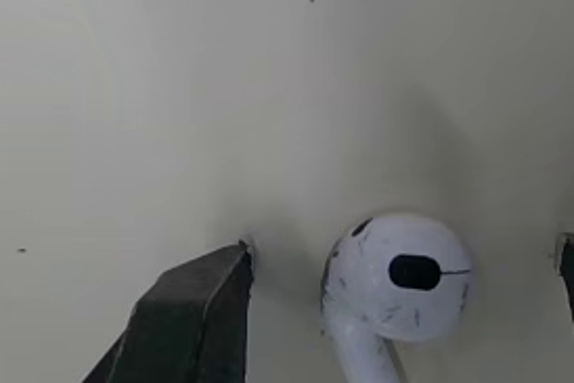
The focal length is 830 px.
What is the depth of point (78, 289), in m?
0.101
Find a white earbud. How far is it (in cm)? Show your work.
Location: (392, 294)
Edge pixels: (347, 382), (426, 218)
Size in pixels = √((426 − 347)² + (382 − 218)²) = 182 px
Real size ≈ 2.3 cm
Distance from the camera = focal length × real size / size in pixels = 830 × 2.3 / 182 = 10.5 cm
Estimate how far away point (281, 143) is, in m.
0.095
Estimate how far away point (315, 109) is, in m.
0.094
